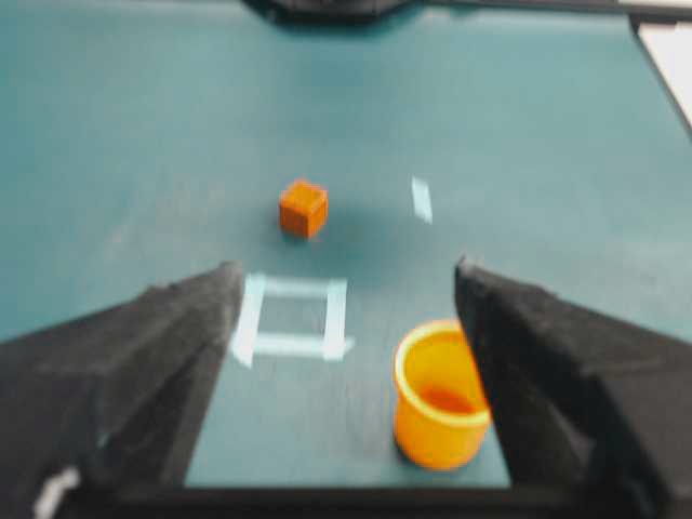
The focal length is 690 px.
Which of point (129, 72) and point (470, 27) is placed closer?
point (129, 72)

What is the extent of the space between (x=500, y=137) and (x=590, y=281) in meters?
0.160

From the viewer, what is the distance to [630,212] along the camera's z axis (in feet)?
1.669

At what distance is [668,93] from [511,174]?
0.208 m

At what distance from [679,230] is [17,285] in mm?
458

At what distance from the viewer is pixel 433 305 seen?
1.442 ft

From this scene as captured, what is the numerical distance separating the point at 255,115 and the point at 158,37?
157mm

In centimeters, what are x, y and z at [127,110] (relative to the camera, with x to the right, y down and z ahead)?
(-17.2, -12.0, 57.2)

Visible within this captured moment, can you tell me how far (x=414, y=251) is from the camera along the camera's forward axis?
18.60 inches

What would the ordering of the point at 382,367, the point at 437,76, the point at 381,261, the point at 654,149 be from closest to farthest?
the point at 382,367 < the point at 381,261 < the point at 654,149 < the point at 437,76

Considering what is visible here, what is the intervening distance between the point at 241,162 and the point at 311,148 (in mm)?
57

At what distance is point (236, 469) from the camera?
0.359 meters

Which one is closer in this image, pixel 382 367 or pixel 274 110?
pixel 382 367

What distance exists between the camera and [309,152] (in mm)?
543

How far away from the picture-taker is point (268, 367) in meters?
0.403

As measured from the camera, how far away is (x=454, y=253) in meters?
0.473

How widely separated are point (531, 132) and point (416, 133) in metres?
0.097

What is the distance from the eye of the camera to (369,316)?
43.2cm

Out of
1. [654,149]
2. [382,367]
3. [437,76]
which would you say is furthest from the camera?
[437,76]

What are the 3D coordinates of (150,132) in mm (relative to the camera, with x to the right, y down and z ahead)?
(-147, -99, 553)

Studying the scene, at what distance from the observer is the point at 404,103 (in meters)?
0.595

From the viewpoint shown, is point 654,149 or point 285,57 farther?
point 285,57

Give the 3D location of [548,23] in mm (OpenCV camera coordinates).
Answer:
(220, -238, 702)
